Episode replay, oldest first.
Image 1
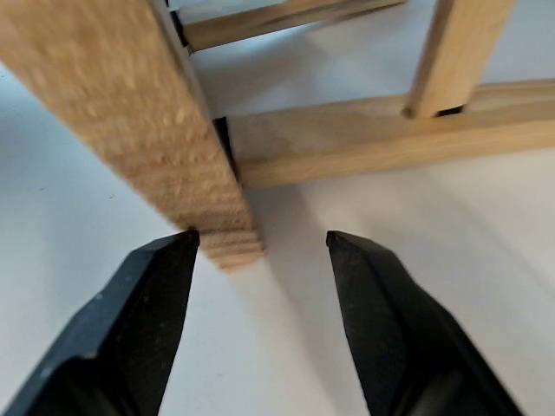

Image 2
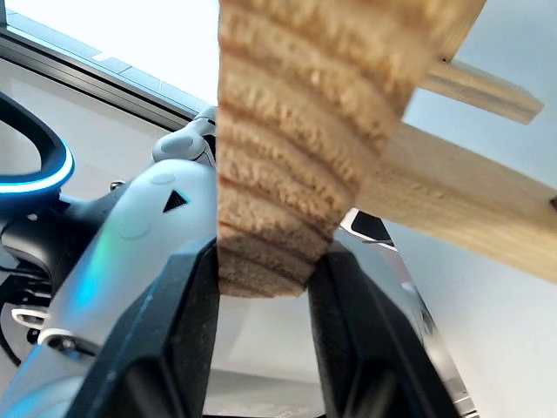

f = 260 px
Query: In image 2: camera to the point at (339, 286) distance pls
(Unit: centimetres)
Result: 6.6 cm.
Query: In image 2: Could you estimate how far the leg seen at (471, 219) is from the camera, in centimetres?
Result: 10.0 cm.
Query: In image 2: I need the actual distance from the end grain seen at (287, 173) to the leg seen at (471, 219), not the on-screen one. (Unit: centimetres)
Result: 8.0 cm.
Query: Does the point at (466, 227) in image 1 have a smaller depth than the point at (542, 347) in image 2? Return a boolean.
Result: True
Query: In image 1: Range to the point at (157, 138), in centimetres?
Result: 6.6 cm.
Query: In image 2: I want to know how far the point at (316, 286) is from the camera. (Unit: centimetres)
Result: 7.8 cm.
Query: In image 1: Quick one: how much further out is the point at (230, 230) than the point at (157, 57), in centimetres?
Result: 4.7 cm.
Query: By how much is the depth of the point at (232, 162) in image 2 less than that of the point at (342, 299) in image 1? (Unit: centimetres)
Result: 2.0 cm.
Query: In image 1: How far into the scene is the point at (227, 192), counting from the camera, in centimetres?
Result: 8.4 cm.
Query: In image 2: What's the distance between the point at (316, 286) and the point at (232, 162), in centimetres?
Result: 4.3 cm.
